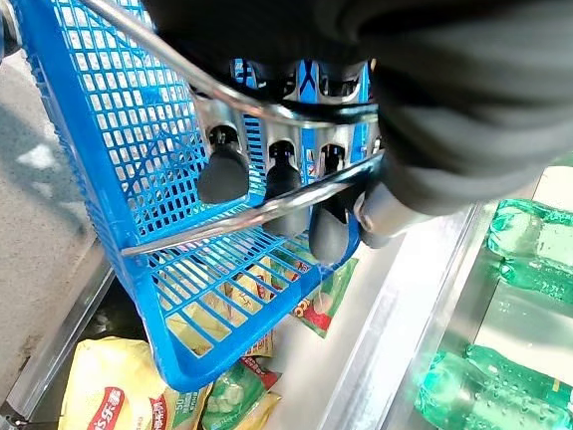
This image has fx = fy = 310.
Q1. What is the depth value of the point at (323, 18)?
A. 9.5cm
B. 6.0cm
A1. B

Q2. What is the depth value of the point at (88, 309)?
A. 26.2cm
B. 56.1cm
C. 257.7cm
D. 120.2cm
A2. B

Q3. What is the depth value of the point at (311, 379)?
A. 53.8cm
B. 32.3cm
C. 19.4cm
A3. A

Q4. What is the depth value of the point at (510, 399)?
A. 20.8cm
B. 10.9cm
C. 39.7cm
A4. A

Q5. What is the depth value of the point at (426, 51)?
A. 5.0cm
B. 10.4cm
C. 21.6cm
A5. A

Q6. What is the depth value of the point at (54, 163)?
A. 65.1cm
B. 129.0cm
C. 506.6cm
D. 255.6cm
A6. A

